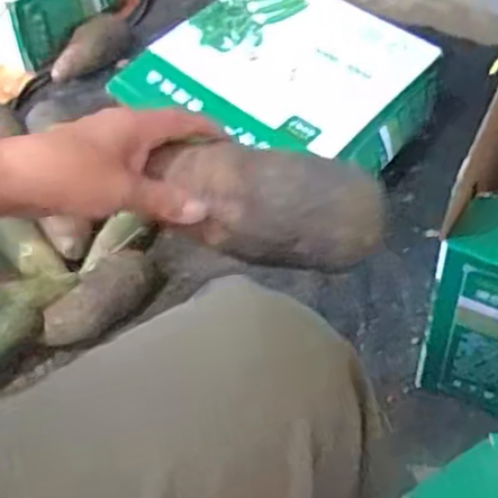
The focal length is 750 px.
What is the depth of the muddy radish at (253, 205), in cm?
47.0
